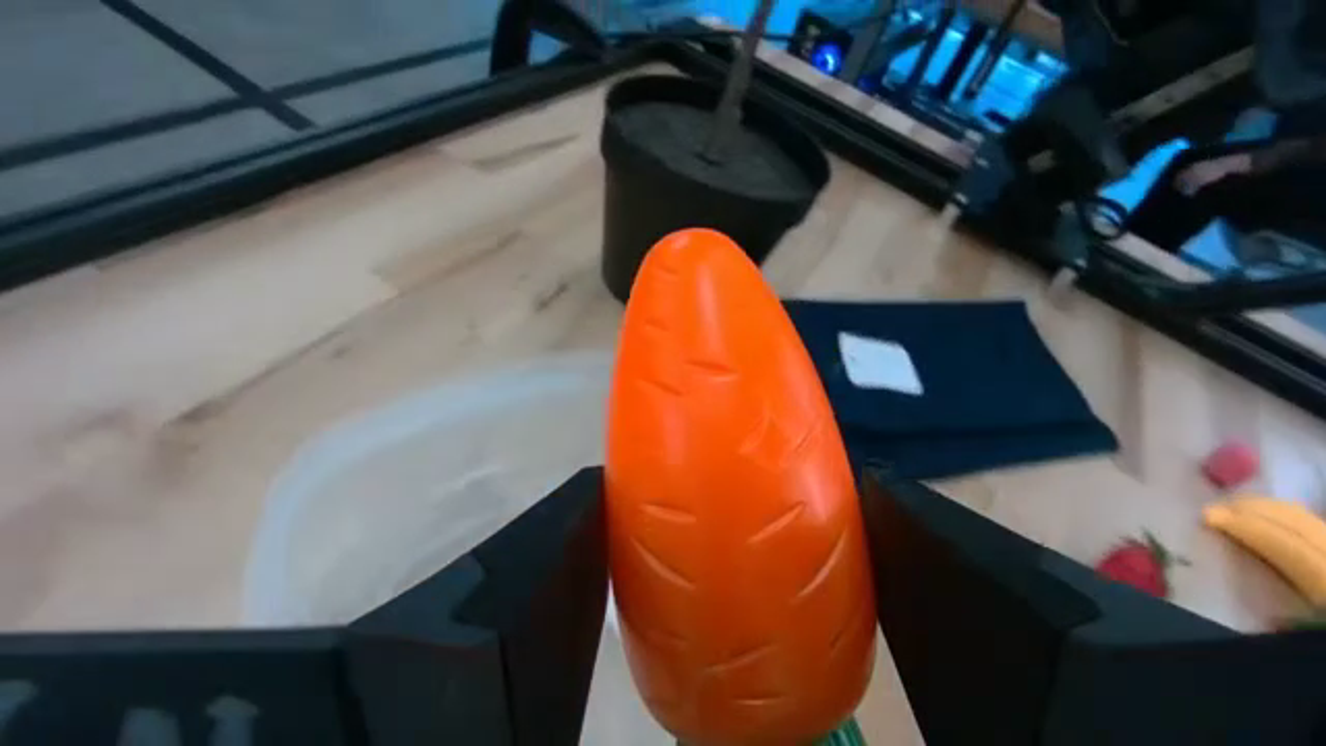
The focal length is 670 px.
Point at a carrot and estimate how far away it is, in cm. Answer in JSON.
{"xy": [742, 591], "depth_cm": 8.2}
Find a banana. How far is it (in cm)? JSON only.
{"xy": [1277, 529], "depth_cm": 37.6}
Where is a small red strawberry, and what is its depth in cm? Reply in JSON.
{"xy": [1140, 560], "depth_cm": 31.8}
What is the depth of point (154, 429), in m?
0.250
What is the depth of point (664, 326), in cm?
9.3
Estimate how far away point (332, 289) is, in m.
0.323
